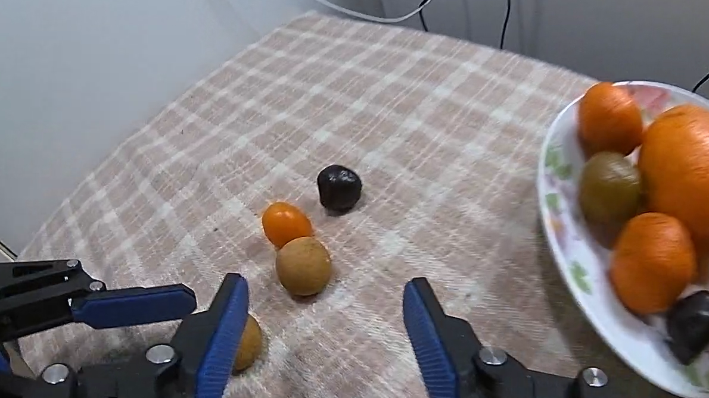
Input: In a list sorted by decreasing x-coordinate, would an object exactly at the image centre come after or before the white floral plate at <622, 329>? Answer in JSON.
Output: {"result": "after"}
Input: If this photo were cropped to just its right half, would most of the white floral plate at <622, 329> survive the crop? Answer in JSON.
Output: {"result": "yes"}
